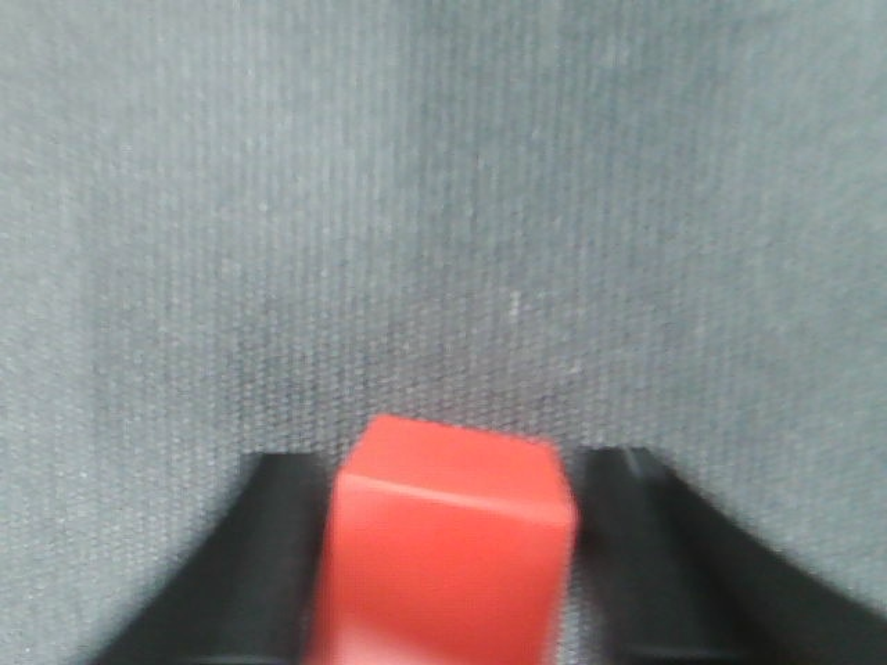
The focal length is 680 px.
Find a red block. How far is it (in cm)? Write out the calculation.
Position in the image: (448, 547)
Edge pixels: (325, 536), (567, 571)
Apparent size = √((567 − 325)² + (571 − 536)²) = 245 px
Physical size ≈ 3.3 cm
Distance = focal length × physical size ÷ apparent size = 680 × 3.3 ÷ 245 = 9.2 cm
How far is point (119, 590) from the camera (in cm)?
13.7
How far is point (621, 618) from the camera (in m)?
0.075
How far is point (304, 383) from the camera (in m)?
0.131
